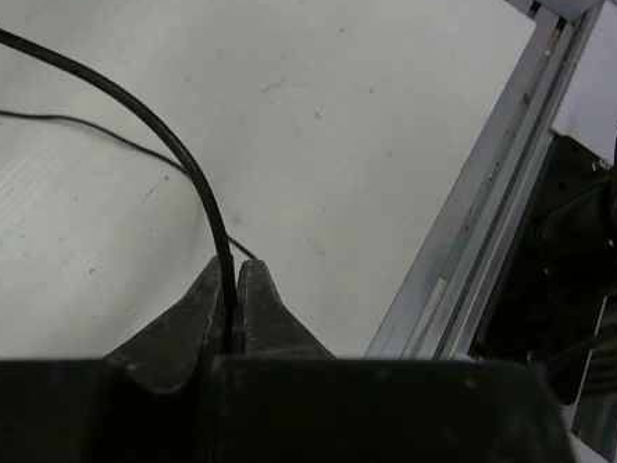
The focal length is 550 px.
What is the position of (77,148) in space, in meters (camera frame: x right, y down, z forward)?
(-0.134, -0.048, 0.304)

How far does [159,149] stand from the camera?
12.66 inches

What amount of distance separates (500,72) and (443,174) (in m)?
0.123

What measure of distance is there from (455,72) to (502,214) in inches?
4.62

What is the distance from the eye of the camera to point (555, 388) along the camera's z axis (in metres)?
0.353

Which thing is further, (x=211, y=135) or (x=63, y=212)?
(x=211, y=135)

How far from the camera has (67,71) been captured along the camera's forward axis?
1.020 ft

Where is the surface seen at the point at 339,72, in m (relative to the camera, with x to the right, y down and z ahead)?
(0.022, -0.114, 0.393)

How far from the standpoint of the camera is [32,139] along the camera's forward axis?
0.296 metres

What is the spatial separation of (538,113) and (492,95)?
53mm

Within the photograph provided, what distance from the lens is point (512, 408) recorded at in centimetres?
3.4

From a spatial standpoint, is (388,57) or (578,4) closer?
(388,57)

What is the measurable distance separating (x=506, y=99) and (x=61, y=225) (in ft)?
1.166

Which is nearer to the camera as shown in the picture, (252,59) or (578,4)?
(252,59)

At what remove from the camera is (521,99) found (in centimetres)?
46.4

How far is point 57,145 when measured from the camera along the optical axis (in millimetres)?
300

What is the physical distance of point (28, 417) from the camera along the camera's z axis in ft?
0.102
